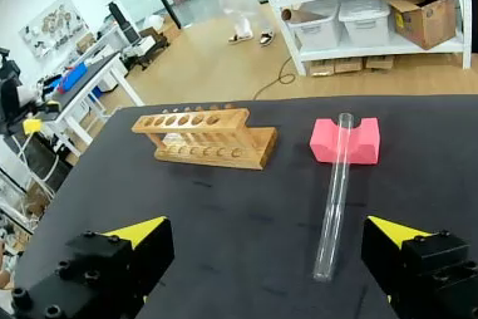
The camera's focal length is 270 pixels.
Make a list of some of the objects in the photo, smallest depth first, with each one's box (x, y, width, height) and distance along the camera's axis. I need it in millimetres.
1. pink foam block: [310, 118, 70, 47]; 291 mm
2. wooden test tube rack: [132, 107, 145, 63]; 399 mm
3. white desk: [49, 54, 95, 102]; 1334 mm
4. white metal shelf: [300, 31, 164, 31]; 1415 mm
5. white plastic storage bin: [289, 1, 52, 49]; 1566 mm
6. brown cardboard box: [365, 55, 29, 15]; 1569 mm
7. brown cardboard box: [335, 58, 28, 16]; 1697 mm
8. brown cardboard box: [309, 59, 26, 18]; 1776 mm

